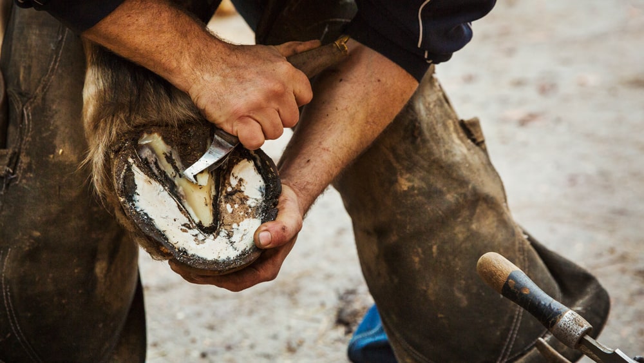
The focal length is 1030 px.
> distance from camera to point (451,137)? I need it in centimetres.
Roughly 103 centimetres
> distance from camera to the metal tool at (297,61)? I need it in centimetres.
Roughly 92 centimetres
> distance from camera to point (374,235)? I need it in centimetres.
Roughly 104 centimetres
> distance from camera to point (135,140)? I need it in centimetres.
Roughly 85 centimetres
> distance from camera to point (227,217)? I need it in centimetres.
Roughly 86 centimetres
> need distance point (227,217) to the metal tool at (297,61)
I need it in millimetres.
Roughly 161 millimetres
